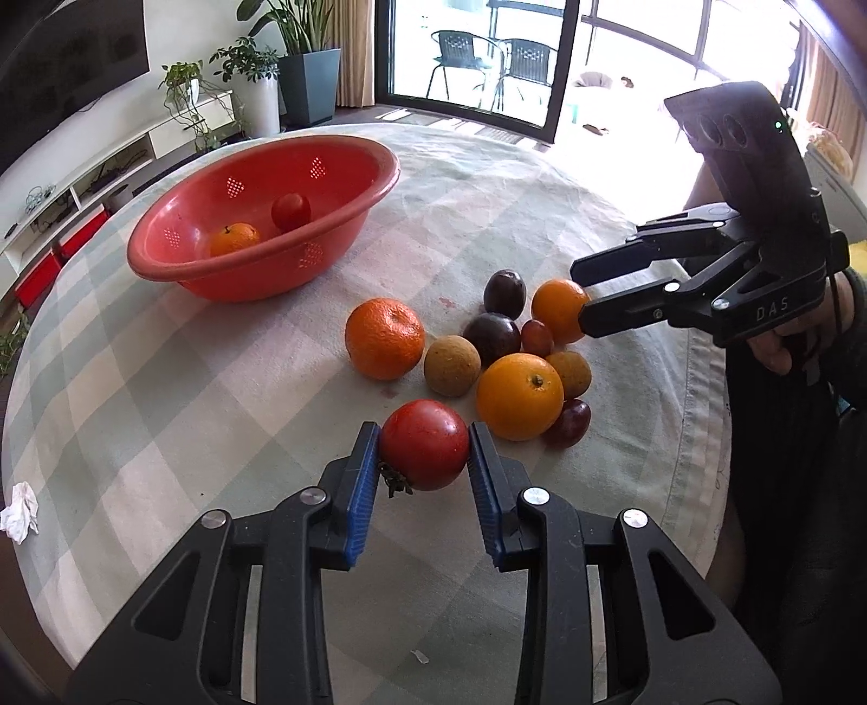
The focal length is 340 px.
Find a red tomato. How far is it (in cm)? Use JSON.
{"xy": [426, 451], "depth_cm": 10.0}
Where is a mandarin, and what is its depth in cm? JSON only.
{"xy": [233, 239], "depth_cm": 19.2}
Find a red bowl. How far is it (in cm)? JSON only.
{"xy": [347, 238], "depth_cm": 19.1}
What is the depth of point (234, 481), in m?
0.13
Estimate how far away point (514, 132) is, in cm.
196.9
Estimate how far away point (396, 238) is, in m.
0.24
